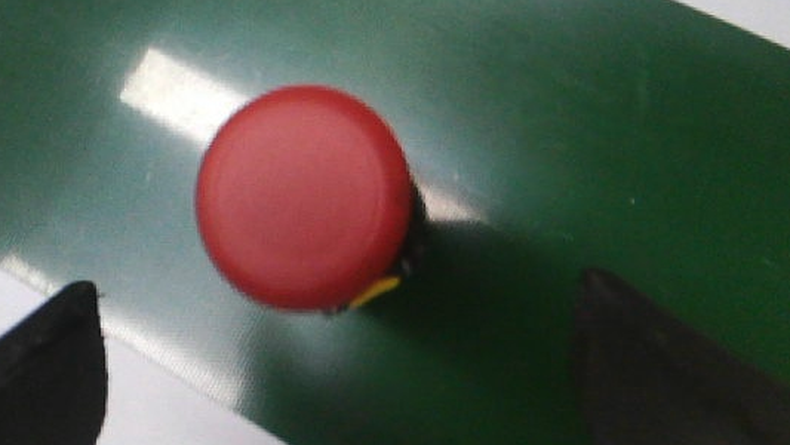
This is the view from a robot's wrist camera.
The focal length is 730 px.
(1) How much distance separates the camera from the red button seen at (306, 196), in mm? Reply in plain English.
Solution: The red button seen at (306, 196) is at a depth of 121mm.
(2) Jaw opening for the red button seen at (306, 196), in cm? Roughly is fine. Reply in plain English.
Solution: The real-world width of the red button seen at (306, 196) is close to 4cm.
